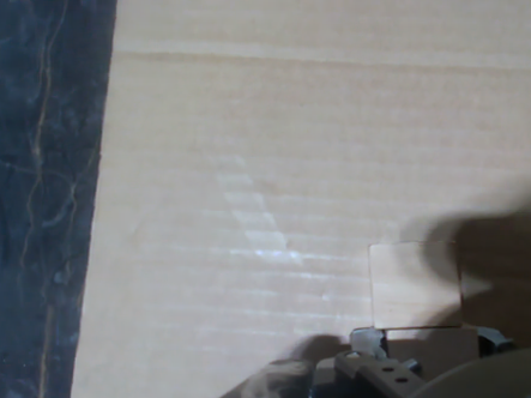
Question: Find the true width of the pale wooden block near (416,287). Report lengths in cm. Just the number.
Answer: 3.2

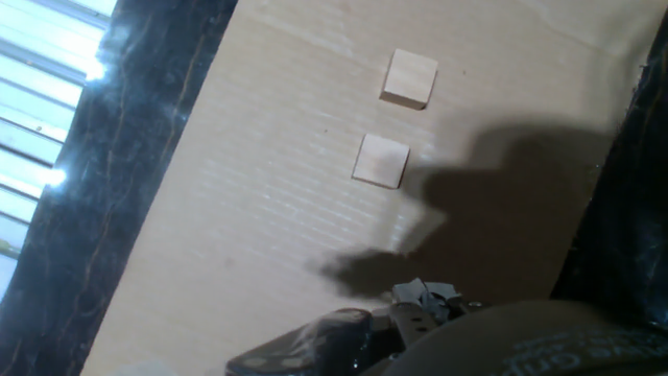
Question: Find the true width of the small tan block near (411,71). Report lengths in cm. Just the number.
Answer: 3.2

